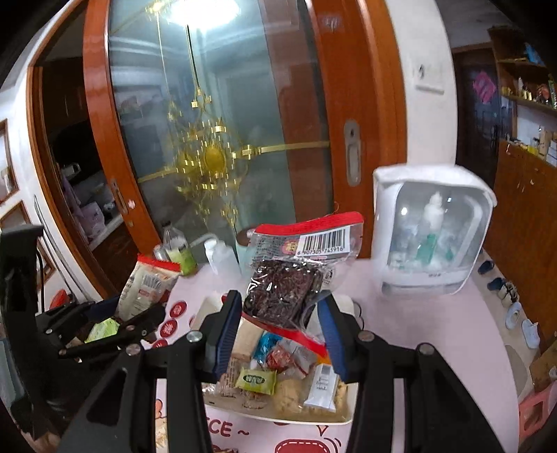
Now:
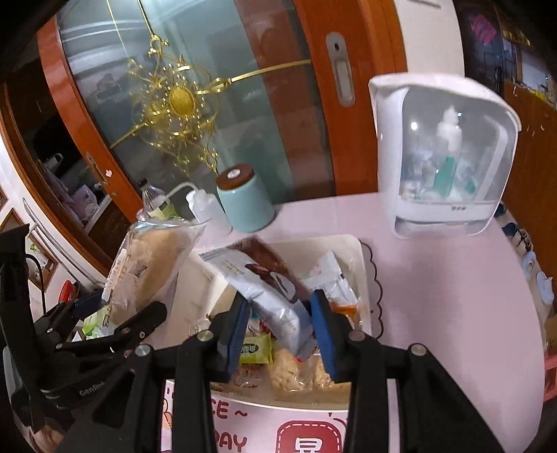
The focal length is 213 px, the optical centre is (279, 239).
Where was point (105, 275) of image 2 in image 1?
[104, 295]
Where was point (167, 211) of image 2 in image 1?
[185, 253]
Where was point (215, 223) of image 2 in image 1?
[228, 272]
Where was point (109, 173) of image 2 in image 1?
[131, 204]
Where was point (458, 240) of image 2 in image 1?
[436, 299]
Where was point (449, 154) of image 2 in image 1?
[430, 232]
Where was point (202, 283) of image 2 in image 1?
hidden
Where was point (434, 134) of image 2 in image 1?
[421, 214]
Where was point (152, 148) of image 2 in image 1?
[178, 193]
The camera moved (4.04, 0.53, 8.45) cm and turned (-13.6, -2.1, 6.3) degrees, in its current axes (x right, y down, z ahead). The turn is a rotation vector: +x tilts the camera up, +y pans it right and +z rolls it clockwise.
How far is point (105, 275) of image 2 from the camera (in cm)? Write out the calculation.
Same point in image 1: (104, 295)
Lens distortion: too large to triangulate
Depth ≈ 106.1 cm
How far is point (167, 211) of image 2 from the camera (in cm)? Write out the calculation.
Same point in image 1: (185, 253)
Lens distortion: too large to triangulate
Depth ≈ 51.8 cm
